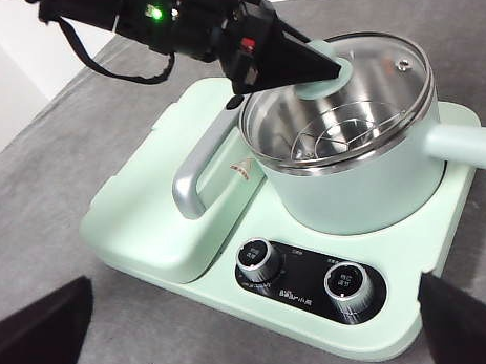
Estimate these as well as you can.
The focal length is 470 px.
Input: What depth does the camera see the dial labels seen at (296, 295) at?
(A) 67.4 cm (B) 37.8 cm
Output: B
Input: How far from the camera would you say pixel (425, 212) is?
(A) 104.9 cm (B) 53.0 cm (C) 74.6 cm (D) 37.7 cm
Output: D
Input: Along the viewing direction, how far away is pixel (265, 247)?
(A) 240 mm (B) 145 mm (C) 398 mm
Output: C
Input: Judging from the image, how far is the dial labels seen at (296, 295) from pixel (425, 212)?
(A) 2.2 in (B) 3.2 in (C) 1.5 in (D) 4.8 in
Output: D
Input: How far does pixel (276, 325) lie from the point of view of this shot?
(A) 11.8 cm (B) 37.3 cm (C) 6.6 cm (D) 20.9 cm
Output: B
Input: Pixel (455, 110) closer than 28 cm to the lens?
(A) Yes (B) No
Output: B
